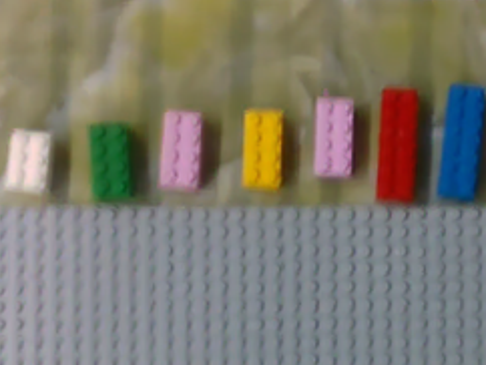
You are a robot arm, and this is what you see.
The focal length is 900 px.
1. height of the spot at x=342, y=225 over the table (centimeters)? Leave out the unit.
0.0
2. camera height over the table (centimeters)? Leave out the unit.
38.3
